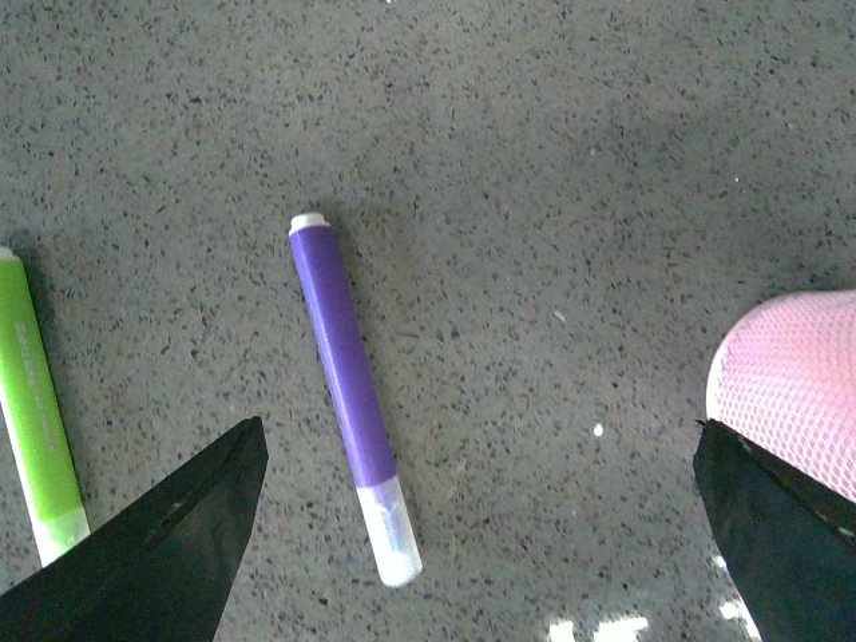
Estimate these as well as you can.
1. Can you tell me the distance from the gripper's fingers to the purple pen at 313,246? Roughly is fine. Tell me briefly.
11cm, roughly.
